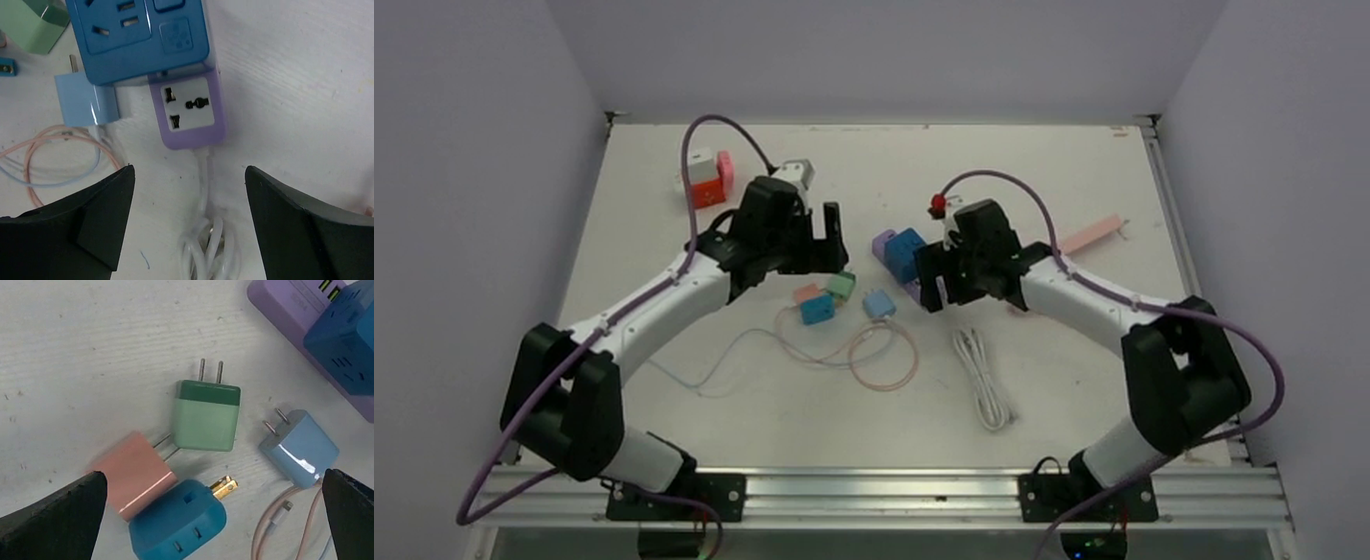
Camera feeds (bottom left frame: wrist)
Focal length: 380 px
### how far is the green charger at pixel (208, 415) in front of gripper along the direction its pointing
8.1 cm

